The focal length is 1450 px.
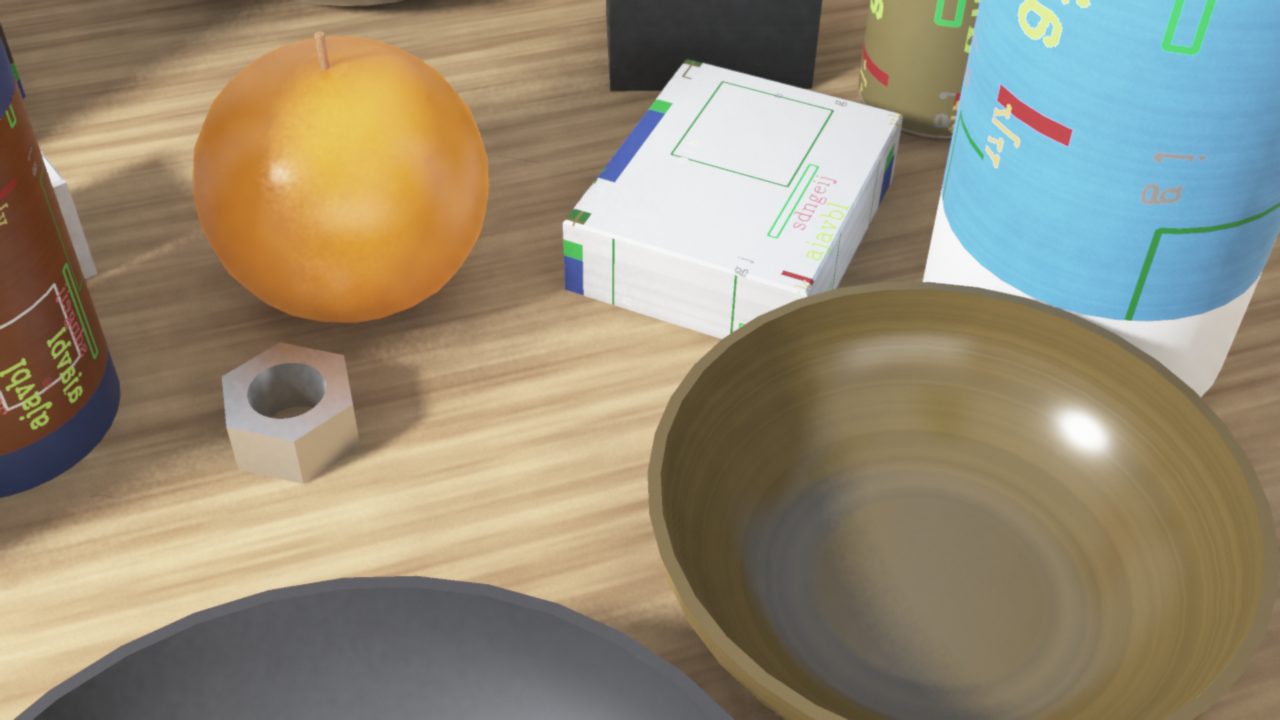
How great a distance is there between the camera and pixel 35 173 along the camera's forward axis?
1.114ft

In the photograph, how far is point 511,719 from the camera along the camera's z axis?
0.308 metres

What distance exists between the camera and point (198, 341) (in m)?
0.416

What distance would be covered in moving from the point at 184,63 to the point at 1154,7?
34.1 centimetres

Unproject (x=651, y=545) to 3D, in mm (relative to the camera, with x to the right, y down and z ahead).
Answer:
(3, 47, 366)

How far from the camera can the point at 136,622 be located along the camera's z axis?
0.348 m

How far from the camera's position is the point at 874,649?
1.118ft

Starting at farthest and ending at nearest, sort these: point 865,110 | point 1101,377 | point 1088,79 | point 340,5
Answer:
point 340,5 → point 865,110 → point 1101,377 → point 1088,79

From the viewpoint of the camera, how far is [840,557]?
1.180ft

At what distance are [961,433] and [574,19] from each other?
240 mm

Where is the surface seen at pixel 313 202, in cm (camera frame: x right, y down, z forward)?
(-8.3, -4.0, 37.0)

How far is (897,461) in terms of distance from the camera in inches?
14.97

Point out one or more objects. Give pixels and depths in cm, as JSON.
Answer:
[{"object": "box", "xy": [730, 200], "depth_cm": 42.1}, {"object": "bowl", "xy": [958, 514], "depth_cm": 37.0}]

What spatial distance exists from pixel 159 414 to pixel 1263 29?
0.290 m

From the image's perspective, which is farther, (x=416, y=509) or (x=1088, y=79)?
(x=416, y=509)

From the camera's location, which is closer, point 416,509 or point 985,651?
point 985,651

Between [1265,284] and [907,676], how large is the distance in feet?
0.625

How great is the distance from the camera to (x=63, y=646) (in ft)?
1.125
